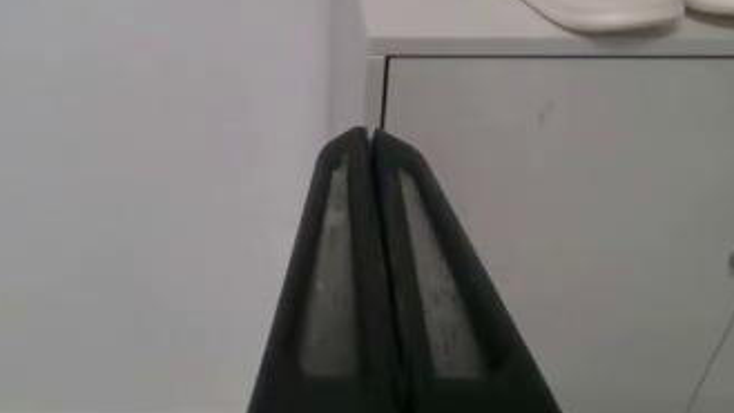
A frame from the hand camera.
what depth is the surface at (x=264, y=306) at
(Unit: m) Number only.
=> 0.709
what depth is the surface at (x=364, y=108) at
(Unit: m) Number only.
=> 0.310
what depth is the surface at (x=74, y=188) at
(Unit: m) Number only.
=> 0.609
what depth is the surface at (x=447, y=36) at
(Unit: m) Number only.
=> 0.299
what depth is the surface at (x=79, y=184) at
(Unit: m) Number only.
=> 0.607
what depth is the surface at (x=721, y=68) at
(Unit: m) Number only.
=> 0.326
